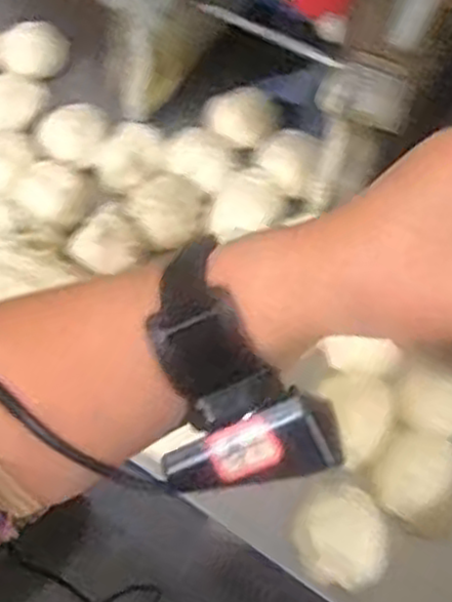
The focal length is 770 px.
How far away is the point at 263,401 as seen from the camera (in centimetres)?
30.8

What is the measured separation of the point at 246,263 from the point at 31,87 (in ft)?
2.006

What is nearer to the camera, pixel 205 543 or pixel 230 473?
pixel 230 473

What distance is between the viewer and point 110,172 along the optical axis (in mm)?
754

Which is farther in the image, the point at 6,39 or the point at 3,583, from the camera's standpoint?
the point at 3,583

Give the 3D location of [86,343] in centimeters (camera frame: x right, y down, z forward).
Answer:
(-5.6, 1.7, 30.6)

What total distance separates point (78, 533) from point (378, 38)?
1.061 metres

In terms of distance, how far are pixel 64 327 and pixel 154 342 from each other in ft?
0.132

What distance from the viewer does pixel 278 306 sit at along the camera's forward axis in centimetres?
28.4

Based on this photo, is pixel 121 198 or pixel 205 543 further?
pixel 205 543

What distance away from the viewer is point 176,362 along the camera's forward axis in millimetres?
299

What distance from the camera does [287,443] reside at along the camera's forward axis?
301 mm

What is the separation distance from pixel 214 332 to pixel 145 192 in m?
0.458

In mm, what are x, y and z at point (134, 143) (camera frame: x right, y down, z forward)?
(-90, -155, 748)

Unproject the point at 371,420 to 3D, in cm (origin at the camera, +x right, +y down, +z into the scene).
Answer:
(11.8, 9.7, 62.1)

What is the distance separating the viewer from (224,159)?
753 mm

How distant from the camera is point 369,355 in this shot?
0.666 m

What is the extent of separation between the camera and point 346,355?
2.174ft

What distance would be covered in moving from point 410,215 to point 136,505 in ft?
3.834

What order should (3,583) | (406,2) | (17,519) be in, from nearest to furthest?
(17,519)
(406,2)
(3,583)

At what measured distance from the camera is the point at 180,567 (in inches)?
53.28

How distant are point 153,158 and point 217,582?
88.8cm

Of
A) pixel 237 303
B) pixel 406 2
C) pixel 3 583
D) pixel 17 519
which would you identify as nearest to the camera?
pixel 237 303
